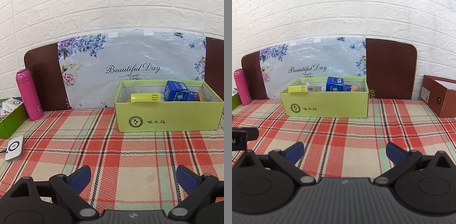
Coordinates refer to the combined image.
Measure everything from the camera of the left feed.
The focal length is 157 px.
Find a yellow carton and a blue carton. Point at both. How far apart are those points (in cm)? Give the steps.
Yellow carton: at (145, 97), depth ≈ 34.5 cm
Blue carton: at (175, 91), depth ≈ 40.4 cm
Difference in the image plane ≈ 9.4 cm
Depth difference = 40.4 - 34.5 = 5.9 cm
Distance = sqrt(difference in the image plane^2 + depth difference^2) = sqrt(9.4^2 + 5.9^2) = 11.1 cm
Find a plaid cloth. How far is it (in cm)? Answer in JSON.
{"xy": [140, 153], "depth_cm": 34.7}
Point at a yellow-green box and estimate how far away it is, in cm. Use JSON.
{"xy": [169, 116], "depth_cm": 37.7}
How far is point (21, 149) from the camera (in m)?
0.34
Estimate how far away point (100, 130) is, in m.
0.42
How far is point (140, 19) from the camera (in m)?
0.40
